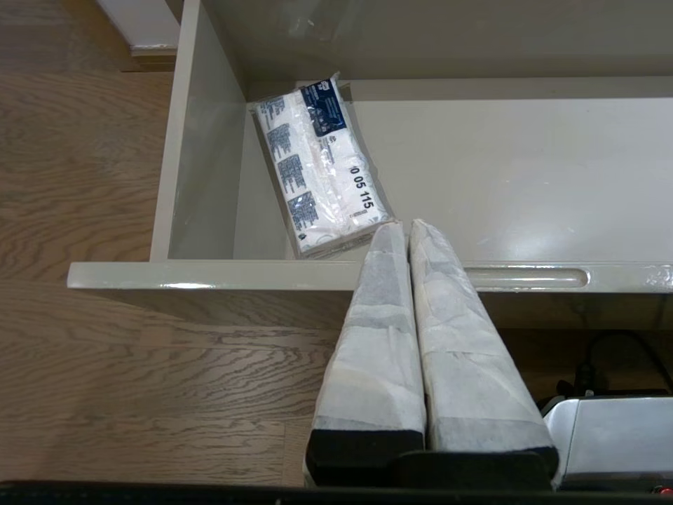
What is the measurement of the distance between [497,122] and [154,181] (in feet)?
2.480

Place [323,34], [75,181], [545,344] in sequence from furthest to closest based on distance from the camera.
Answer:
[75,181] > [545,344] > [323,34]

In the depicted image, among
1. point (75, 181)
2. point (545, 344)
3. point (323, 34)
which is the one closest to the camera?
point (323, 34)

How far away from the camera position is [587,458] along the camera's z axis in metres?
0.559

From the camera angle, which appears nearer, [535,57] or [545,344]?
[535,57]

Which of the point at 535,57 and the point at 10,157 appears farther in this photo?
the point at 10,157

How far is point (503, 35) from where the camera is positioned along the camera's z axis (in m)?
0.475

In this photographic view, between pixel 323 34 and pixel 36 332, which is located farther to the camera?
pixel 36 332

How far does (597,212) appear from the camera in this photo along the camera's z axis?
495mm

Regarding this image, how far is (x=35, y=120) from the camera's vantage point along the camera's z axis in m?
1.116

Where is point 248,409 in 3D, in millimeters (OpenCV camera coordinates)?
(-160, 292, 869)

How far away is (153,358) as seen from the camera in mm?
920

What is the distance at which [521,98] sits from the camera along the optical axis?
21.29 inches

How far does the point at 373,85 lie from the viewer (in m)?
0.567

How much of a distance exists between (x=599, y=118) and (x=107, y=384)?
94.7cm

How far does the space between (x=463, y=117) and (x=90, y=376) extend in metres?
0.845

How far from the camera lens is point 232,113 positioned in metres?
0.532

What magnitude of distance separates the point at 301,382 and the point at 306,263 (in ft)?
2.025

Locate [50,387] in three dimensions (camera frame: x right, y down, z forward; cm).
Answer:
(-55.9, 26.6, 94.0)

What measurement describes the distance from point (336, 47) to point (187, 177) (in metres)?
0.230

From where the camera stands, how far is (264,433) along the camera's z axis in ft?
2.802

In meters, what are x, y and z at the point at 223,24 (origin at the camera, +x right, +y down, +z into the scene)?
(-0.113, -0.232, 0.480)

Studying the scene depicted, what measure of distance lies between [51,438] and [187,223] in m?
0.757
